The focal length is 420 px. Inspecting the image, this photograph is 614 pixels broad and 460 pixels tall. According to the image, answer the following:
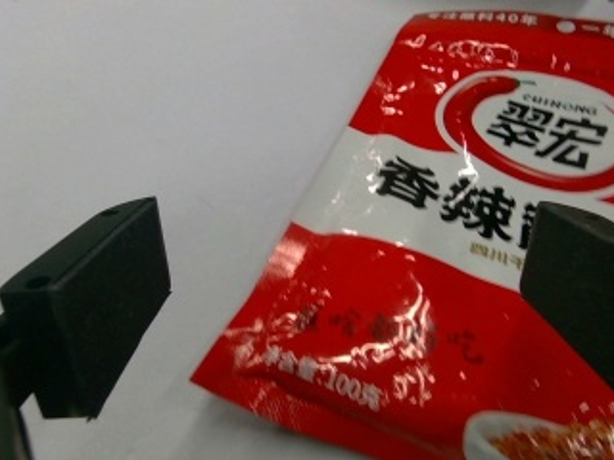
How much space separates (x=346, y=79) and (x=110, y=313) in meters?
0.178

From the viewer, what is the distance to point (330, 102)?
0.208 meters

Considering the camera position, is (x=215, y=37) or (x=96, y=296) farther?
(x=215, y=37)

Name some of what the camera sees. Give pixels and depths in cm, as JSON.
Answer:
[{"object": "pouch", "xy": [446, 288], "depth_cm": 13.5}]

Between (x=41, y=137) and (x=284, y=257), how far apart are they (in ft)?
0.481

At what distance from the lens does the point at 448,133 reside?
17.7 cm

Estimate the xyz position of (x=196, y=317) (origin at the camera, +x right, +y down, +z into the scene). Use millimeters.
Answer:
(-40, 31, 151)

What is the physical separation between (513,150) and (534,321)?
0.077 meters

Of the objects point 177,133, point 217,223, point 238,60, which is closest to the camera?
point 217,223

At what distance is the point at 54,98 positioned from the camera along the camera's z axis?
22.4 centimetres

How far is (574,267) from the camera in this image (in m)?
0.083

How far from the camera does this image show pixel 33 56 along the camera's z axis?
24.7 centimetres

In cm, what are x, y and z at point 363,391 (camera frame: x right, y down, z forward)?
(1.6, 4.7, 12.0)

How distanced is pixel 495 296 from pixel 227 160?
12.6 centimetres

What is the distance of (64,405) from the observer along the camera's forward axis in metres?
0.069

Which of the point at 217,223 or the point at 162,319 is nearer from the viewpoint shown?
the point at 162,319

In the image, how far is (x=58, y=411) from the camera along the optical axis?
6.9 cm

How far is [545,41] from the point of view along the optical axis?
0.196 meters
